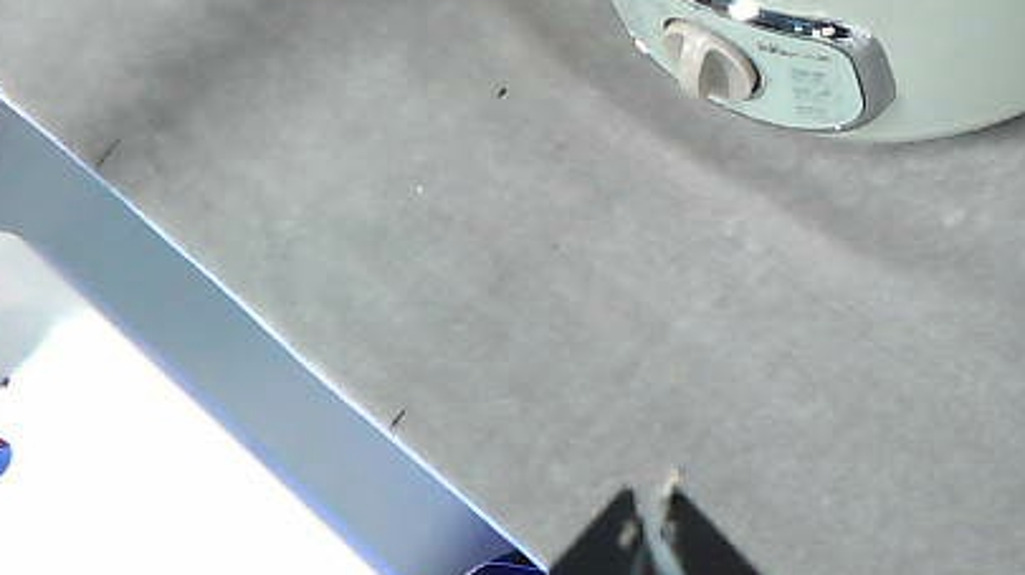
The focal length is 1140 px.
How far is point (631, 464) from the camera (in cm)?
46.7
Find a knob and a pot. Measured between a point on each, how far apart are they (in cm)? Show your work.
Knob: pixel (712, 67), depth ~ 41.1 cm
Pot: pixel (813, 3), depth ~ 36.6 cm
Offset in the image plane ~ 3.2 cm
Depth offset = 41.1 - 36.6 = 4.5 cm
Straight-line distance = sqrt(offset in the image plane**2 + depth offset**2) = sqrt(3.2**2 + 4.5**2) = 5.5 cm
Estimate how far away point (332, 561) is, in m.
0.55
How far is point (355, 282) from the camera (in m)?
0.52
